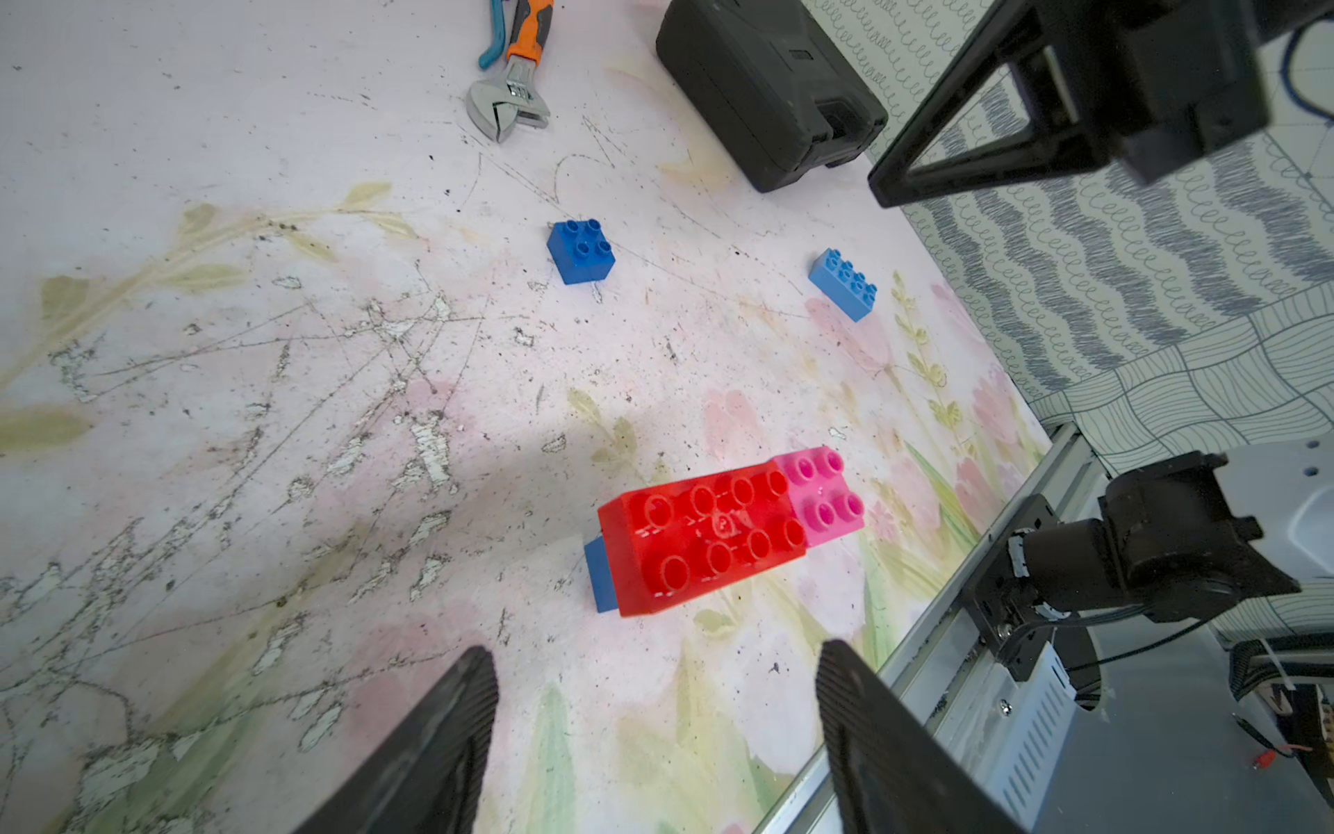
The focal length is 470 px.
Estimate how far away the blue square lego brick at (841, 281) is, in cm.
43.2
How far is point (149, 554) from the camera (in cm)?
16.6
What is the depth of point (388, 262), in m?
0.252
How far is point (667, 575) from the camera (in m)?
0.129
